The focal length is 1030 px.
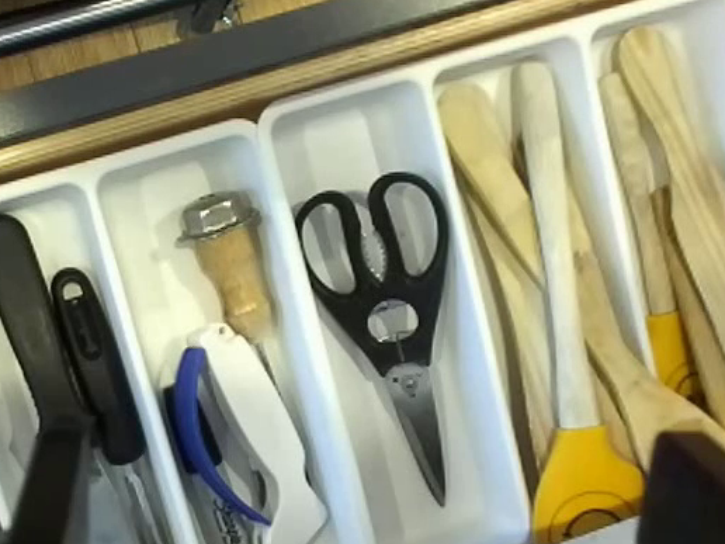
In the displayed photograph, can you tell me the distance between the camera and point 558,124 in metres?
0.609

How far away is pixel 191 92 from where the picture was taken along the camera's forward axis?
47.0 centimetres

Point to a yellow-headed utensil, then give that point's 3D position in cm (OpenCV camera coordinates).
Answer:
(585, 489), at (11.9, 12.0, 59.0)

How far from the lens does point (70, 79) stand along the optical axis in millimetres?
447

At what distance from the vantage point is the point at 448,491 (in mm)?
630

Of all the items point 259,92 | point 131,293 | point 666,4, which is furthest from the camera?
point 666,4

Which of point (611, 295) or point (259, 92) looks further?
point (611, 295)

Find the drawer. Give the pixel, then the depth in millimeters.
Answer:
(160, 73), 460 millimeters

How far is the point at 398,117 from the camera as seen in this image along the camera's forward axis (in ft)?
1.930

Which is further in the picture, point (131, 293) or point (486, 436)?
point (486, 436)

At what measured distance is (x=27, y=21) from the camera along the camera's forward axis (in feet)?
1.571

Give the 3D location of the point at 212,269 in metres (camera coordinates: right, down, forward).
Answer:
(-0.081, -0.002, 0.557)

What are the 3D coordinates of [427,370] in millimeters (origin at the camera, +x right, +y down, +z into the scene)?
(36, 57, 608)

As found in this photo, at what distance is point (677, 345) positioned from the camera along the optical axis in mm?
638

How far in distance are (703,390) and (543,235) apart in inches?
5.27

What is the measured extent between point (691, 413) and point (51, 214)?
1.211 ft

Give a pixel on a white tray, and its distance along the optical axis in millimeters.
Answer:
(349, 142), 590 millimeters

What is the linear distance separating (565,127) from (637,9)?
7.0 cm

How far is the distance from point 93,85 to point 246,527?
10.68 inches

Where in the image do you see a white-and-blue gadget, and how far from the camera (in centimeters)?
[273,425], 57.3 centimeters

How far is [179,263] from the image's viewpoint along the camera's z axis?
568 mm
